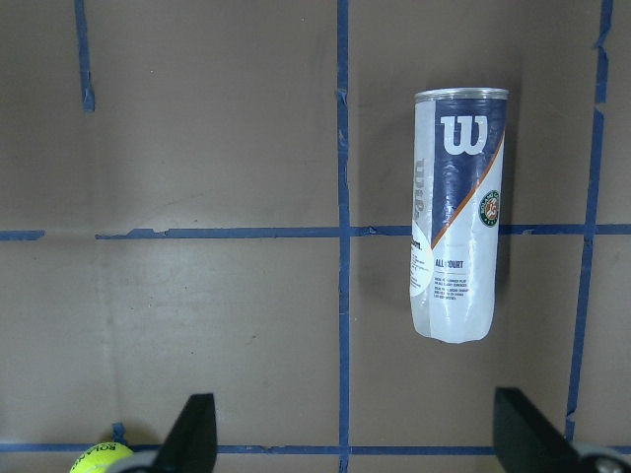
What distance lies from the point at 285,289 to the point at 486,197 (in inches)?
8.29

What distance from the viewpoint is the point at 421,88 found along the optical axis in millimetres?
422

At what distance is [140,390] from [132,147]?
255 mm

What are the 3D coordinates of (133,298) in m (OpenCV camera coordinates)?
(-0.192, 0.066, 0.466)

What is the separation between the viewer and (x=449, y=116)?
359 mm

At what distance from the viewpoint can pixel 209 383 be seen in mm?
480

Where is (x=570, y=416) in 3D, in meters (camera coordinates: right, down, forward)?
(0.261, 0.192, 0.475)

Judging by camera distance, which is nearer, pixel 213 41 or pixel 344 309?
pixel 213 41

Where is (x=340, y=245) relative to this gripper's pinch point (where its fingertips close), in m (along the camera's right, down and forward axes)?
(0.008, -0.048, 0.290)

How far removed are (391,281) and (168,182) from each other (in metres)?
0.241

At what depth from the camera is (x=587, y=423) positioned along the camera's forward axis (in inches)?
18.75

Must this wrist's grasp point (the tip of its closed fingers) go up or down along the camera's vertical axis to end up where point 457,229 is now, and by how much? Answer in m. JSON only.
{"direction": "up", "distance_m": 0.064}

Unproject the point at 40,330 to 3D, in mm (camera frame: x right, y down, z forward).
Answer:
(-293, 102, 475)

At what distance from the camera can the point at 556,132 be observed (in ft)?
1.397

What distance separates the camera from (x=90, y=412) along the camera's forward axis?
490 millimetres

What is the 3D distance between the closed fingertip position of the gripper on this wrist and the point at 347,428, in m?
0.357

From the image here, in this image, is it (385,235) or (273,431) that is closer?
(385,235)

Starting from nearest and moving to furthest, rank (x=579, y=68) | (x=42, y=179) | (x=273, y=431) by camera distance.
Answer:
(x=579, y=68) < (x=42, y=179) < (x=273, y=431)

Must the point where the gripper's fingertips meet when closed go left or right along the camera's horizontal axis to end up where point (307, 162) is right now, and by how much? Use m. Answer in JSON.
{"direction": "left", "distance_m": 0.025}

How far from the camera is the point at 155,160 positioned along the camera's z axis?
1.445ft

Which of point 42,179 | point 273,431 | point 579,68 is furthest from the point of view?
point 273,431

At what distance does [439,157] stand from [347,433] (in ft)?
1.006

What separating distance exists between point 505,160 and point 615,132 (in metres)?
0.104

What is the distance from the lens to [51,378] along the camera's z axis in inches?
19.05

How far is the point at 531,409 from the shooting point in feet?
0.425

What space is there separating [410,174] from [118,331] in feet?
1.106
